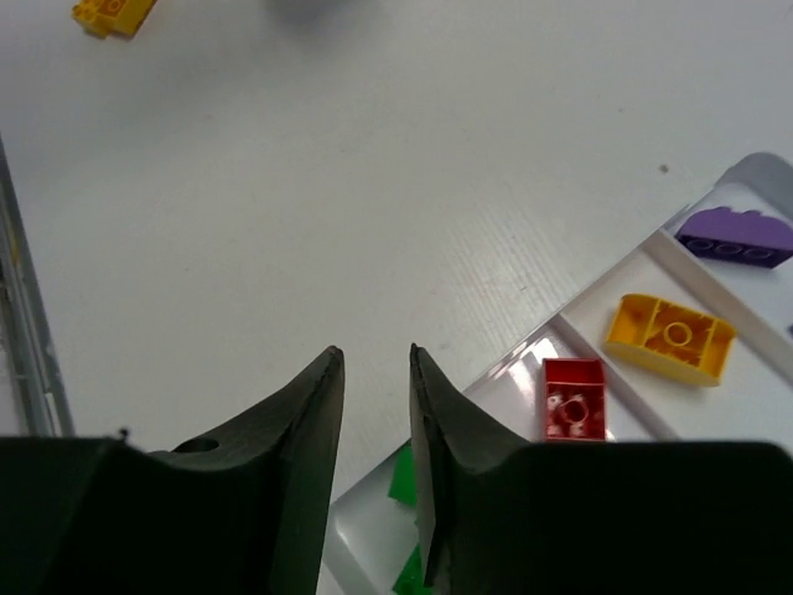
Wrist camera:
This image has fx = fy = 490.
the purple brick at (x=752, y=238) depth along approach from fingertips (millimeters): 127
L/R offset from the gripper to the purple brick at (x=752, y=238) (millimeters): 213 to the right
